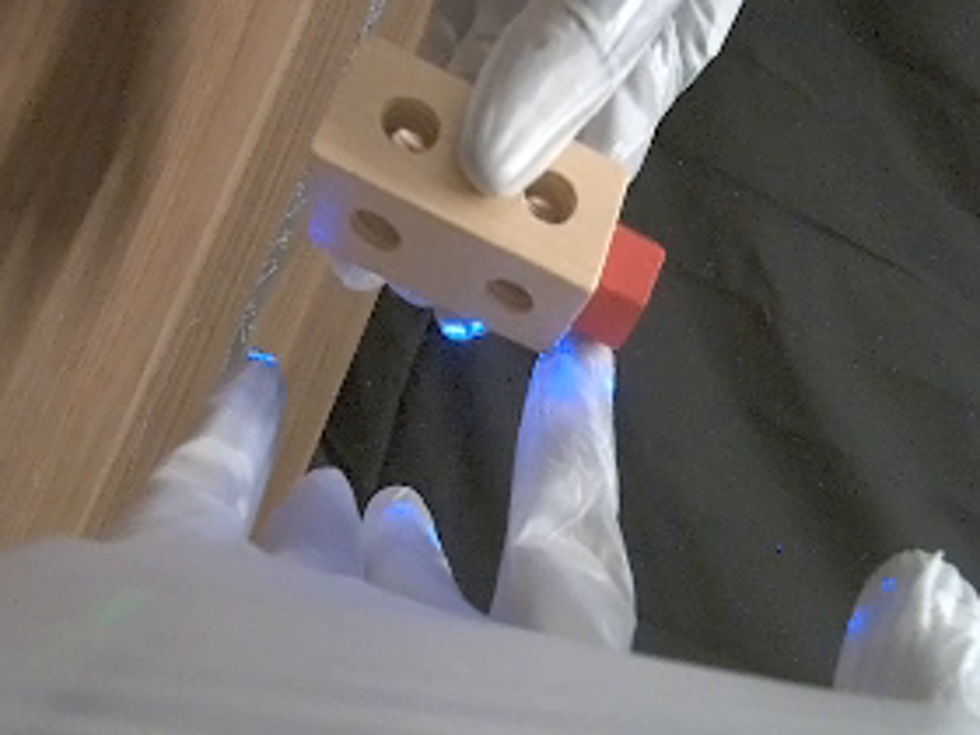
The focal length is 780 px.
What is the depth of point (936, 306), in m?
0.716
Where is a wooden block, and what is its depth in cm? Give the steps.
Location: (386, 169)
Edge pixels: (322, 128), (601, 274)
Size in pixels = √((601 − 322)² + (274 − 128)²) = 315 px
True size ≈ 5.0 cm
Distance = focal length × true size ÷ size in pixels = 780 × 5.0 ÷ 315 = 12.4 cm
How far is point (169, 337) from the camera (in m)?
0.353
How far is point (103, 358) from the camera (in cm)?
30.8
